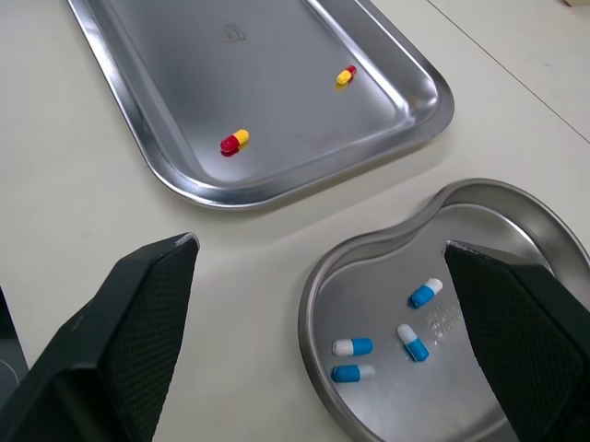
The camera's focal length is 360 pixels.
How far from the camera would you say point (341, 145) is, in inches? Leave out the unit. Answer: 9.3
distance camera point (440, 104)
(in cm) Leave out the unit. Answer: 23.5
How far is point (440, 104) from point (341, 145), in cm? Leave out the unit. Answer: 7.1
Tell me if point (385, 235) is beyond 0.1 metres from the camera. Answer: Yes
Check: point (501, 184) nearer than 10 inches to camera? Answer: Yes
